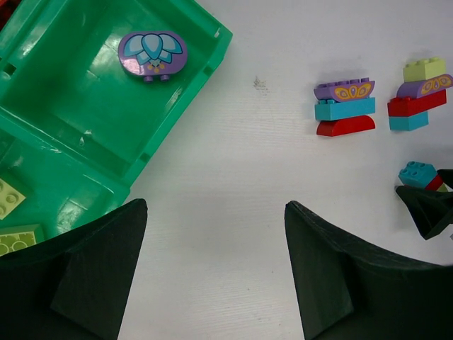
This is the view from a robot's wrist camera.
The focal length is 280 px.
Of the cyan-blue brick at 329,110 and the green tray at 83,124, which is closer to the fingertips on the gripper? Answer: The green tray.
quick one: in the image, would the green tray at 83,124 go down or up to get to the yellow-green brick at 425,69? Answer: Up.
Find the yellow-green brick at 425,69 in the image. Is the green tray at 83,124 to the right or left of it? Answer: Left.
